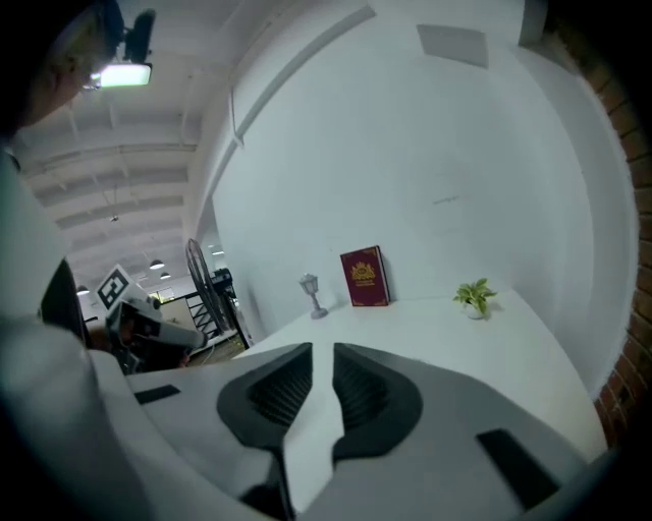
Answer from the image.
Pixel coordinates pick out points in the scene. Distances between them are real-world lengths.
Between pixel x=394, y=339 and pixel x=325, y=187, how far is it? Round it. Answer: 62 centimetres
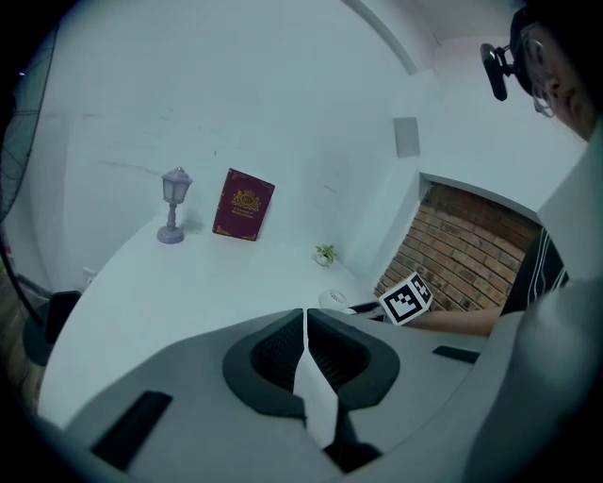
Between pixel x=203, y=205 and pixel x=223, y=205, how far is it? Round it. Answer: 9 centimetres
